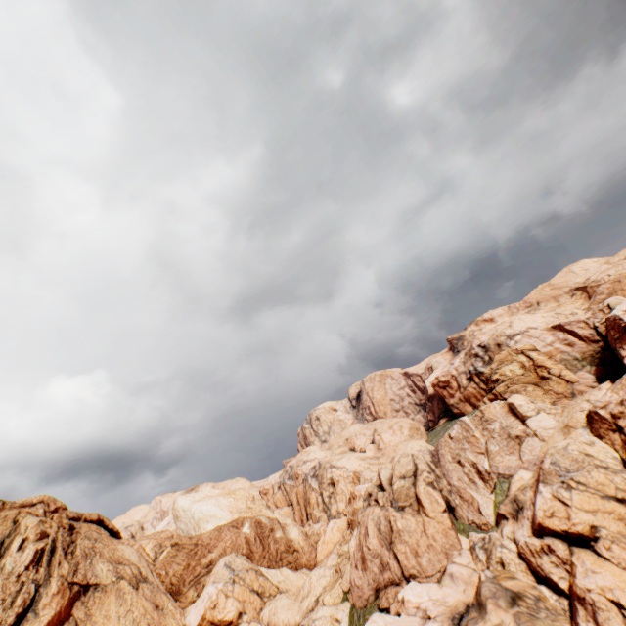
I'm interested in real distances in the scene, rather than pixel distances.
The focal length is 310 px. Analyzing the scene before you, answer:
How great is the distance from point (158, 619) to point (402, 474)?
102 ft

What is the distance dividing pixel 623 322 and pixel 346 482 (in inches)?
2445

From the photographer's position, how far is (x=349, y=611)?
1125 inches

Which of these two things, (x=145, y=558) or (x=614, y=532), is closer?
(x=614, y=532)

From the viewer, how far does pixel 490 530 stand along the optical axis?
25.0 metres

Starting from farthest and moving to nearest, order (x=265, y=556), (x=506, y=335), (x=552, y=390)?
(x=506, y=335) → (x=265, y=556) → (x=552, y=390)

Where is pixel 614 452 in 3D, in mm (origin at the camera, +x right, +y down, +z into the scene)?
(20637, 9532, 21406)

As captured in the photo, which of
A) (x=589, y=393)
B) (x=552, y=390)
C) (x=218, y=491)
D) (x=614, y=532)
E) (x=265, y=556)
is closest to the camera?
(x=614, y=532)

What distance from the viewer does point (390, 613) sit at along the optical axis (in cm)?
2327

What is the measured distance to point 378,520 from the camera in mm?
29734

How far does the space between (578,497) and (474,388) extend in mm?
64484

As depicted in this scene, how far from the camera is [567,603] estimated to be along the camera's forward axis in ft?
59.0

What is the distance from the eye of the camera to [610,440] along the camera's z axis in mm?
21797

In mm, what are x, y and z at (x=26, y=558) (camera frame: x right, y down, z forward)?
(-27565, 23701, 30156)

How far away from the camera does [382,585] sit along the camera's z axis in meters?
26.9

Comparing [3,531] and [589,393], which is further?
[3,531]

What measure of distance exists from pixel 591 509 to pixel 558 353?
16393mm

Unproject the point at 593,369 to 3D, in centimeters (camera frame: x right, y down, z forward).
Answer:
(2542, 510, 2839)

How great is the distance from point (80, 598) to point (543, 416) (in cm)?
4836

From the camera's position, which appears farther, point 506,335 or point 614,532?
point 506,335

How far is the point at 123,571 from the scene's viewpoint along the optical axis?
36.6 meters

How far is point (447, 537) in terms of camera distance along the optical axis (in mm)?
25359

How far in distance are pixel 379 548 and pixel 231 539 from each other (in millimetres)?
28330
